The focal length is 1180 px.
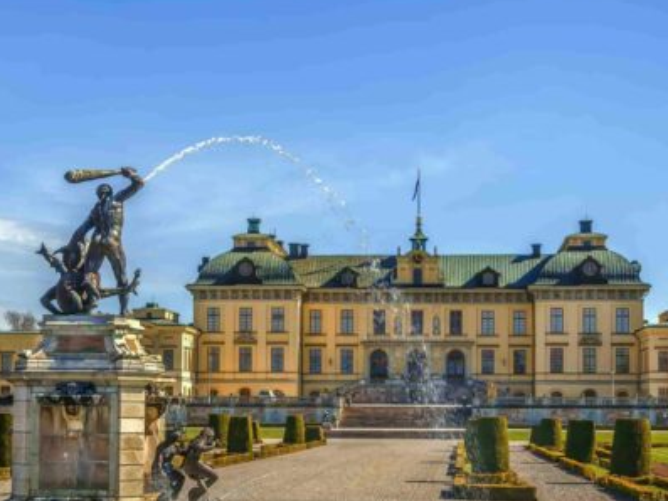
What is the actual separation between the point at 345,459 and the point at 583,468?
9591 mm

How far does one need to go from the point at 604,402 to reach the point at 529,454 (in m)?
27.8

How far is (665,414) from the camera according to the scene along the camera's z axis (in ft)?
238

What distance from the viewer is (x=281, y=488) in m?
30.5

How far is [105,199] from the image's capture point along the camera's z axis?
16.3 metres

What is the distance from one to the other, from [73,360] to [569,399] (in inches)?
2533

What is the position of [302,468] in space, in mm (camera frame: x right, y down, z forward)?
(-1032, 7033, 37655)

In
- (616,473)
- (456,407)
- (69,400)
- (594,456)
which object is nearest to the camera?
(69,400)

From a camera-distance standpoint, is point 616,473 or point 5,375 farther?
point 616,473

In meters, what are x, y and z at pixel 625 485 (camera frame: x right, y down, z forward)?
(7.31, 5.90, 29.04)

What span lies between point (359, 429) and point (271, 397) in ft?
42.6

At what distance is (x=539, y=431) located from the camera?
5203cm

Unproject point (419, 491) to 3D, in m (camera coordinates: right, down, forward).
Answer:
(2.19, 6.18, 29.73)

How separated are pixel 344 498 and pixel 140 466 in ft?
42.6

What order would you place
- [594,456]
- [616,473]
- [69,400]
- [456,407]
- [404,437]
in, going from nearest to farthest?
[69,400]
[616,473]
[594,456]
[404,437]
[456,407]

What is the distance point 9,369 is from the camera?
1574 centimetres

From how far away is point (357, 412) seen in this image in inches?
2763

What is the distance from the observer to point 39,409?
606 inches

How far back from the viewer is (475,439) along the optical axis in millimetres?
31029

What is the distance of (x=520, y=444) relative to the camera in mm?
54895

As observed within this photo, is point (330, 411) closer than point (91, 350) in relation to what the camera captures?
No

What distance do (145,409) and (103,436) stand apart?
2.55 feet

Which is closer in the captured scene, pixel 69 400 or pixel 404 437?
pixel 69 400
